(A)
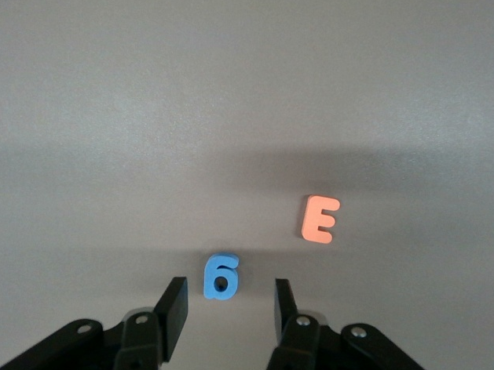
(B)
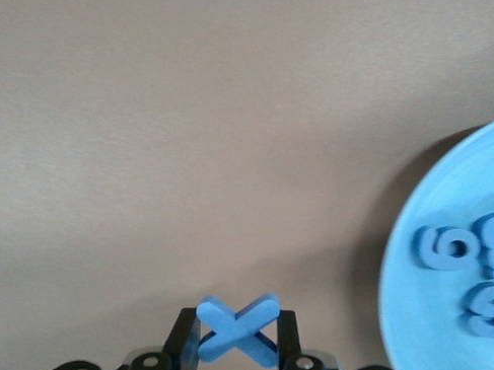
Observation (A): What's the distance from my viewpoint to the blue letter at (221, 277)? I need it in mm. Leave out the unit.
218
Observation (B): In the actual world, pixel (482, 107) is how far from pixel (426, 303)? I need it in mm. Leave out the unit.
115
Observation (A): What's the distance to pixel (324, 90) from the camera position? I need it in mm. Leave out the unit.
204
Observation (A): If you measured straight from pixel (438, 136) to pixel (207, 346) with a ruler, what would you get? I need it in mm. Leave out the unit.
224
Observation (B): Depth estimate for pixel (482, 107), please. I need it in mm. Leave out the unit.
215
